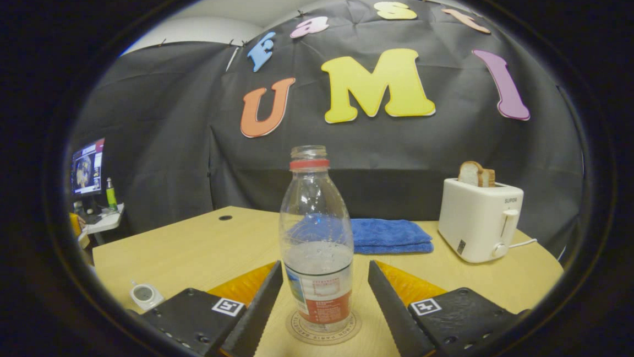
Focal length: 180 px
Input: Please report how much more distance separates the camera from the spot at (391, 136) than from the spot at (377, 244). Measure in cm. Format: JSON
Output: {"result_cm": 12.3}
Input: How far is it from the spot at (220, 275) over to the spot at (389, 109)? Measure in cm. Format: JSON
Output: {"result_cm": 63.7}
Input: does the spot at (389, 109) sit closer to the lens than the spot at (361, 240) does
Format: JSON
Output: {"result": false}
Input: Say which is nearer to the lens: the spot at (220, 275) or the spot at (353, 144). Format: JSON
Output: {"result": "spot at (220, 275)"}
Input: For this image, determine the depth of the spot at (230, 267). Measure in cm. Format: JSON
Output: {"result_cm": 28.3}
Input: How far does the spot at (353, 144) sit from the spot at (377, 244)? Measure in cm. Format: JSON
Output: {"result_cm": 33.9}
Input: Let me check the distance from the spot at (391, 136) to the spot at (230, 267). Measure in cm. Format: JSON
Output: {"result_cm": 55.2}
